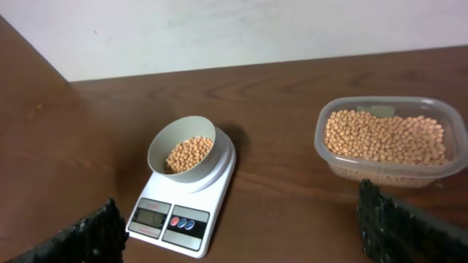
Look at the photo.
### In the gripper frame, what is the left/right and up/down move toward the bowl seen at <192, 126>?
7.2 cm to the left and 9.8 cm down

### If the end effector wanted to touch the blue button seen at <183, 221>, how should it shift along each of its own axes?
7.5 cm to the left, 20.5 cm down and 19.8 cm forward

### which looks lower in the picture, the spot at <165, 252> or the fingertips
the spot at <165, 252>

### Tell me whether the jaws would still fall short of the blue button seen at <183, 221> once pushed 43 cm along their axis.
nope

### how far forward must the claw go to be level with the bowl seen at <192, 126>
31.4 cm

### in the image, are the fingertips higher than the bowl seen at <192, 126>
nope

